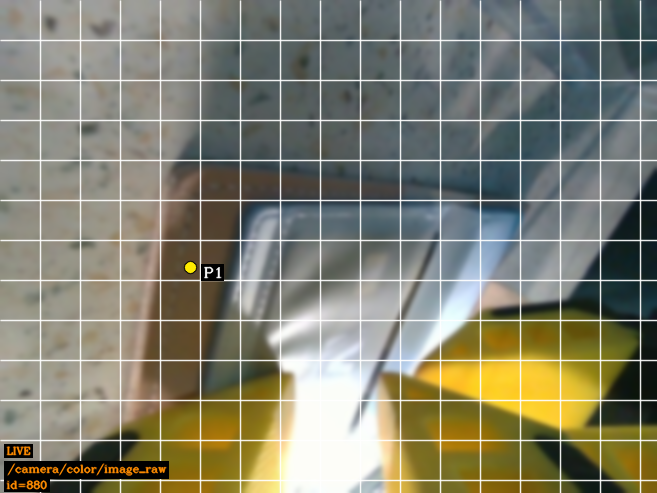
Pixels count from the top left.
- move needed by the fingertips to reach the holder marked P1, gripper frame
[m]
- left: 0.024 metres, up: 0.039 metres and back: 0.010 metres
